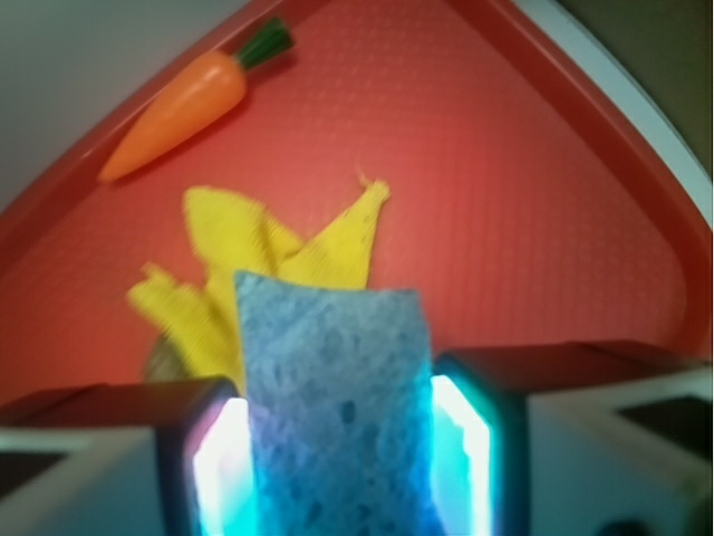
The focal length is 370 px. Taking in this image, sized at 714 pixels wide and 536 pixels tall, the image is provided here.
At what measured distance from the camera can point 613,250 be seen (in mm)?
190

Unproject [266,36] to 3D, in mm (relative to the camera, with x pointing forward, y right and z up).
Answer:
(190, -39, 126)

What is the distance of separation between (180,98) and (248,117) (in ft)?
0.12

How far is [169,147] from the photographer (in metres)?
0.20

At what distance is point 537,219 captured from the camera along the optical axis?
19.3 centimetres

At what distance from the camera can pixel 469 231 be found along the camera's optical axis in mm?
194

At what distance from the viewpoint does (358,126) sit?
20.3 centimetres

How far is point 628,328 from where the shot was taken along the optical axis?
18.6 centimetres

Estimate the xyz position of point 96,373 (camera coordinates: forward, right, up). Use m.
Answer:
(0.199, -0.136, -0.056)

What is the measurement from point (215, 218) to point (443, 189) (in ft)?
0.40

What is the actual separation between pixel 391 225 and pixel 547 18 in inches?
6.48

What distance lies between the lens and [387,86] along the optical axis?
0.20m

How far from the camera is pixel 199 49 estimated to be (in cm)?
20.4

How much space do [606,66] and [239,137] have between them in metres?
0.22
